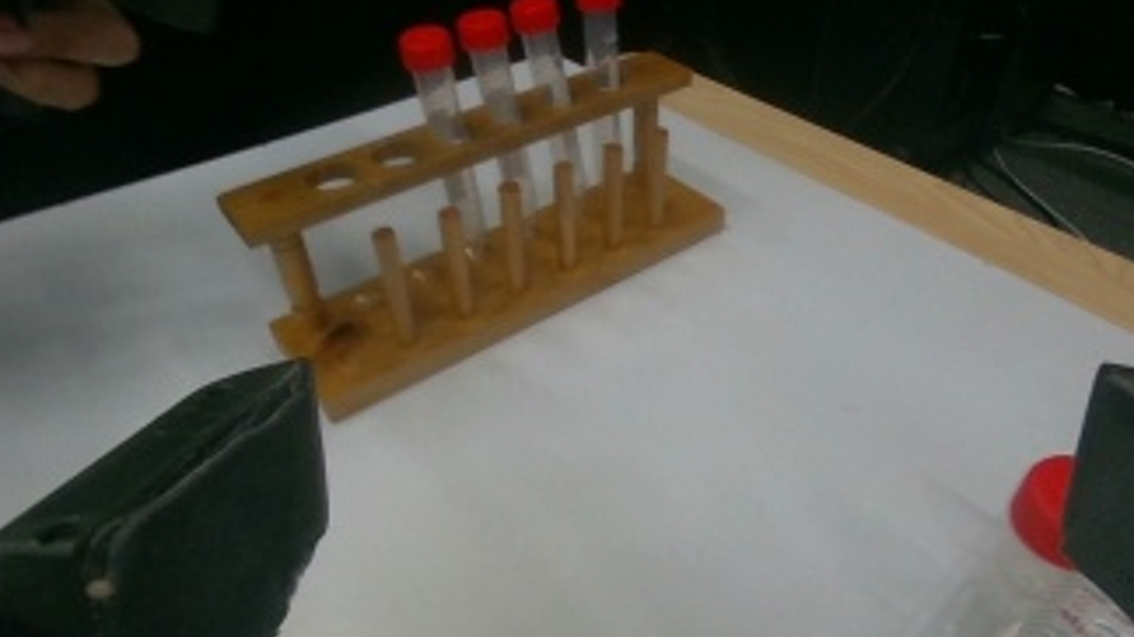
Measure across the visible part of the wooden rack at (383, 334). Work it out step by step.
True span ~ 19.5 cm
Edge pixels: (291, 302), (666, 146)
Apparent span = sqrt((666 - 291)**2 + (302 - 146)**2) = 406 px
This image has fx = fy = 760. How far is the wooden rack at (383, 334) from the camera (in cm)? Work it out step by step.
Depth = focal length * true span / apparent span = 760 * 19.5 / 406 = 36.5 cm
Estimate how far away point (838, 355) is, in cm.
36.1
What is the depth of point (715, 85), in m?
0.642
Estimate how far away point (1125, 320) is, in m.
0.409
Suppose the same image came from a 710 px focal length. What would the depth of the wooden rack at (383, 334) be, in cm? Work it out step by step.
Depth = focal length * true span / apparent span = 710 * 19.5 / 406 = 34.1 cm
